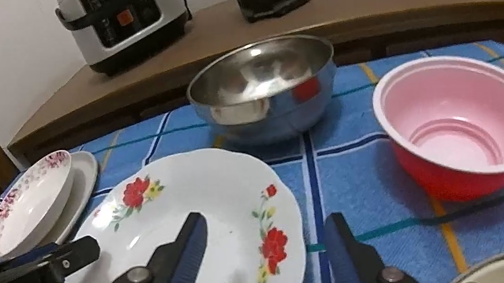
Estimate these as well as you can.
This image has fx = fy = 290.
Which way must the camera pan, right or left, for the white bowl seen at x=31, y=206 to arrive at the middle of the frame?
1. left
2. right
1
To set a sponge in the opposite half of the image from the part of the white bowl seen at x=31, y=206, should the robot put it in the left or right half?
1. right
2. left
1
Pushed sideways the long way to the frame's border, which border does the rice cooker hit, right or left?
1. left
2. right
2
